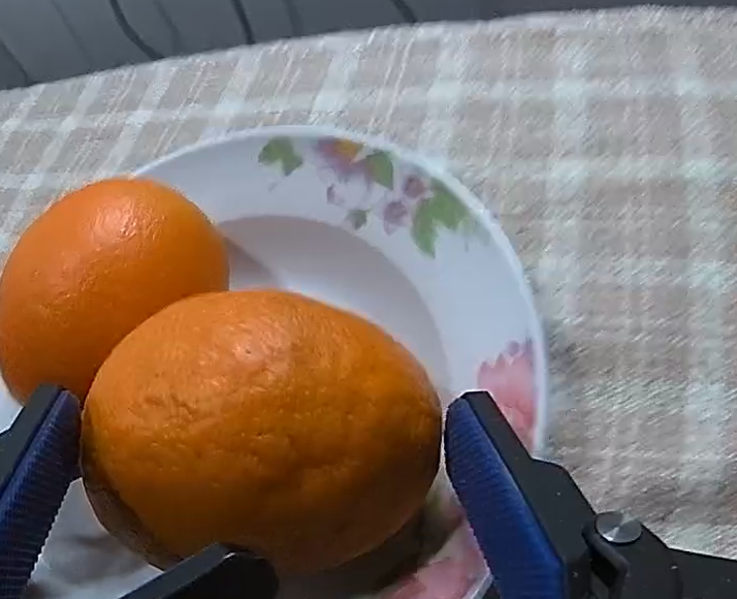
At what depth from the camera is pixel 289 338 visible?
0.345ft

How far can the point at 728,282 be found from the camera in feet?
0.55

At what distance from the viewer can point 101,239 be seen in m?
0.15

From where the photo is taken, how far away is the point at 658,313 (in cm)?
16.9

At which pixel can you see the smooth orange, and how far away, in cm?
(108,275), 14.4 cm

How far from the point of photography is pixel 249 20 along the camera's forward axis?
19.29 inches

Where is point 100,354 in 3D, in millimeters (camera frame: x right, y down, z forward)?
(-64, 14, 144)

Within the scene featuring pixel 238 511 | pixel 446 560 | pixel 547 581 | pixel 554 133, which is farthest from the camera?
pixel 554 133

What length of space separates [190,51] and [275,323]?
1.653 ft

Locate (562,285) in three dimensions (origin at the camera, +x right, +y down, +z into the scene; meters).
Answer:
(0.057, -0.003, 0.182)

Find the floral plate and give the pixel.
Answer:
(511,326)

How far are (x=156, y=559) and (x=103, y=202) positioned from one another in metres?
0.09

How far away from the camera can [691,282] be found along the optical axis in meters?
0.17

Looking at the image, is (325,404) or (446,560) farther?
(446,560)

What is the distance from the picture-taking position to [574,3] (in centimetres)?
41.3

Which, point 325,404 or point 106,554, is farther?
point 106,554

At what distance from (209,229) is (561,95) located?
0.450 feet

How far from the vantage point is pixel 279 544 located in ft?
0.34

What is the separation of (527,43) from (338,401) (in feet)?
0.62
